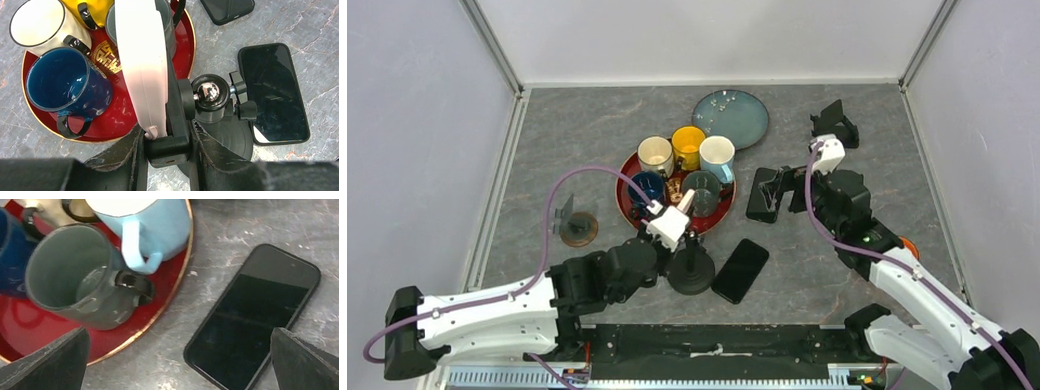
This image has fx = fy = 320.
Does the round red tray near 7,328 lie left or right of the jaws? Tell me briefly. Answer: Left, I think.
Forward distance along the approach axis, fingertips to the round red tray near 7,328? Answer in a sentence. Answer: It's 14.5 centimetres.
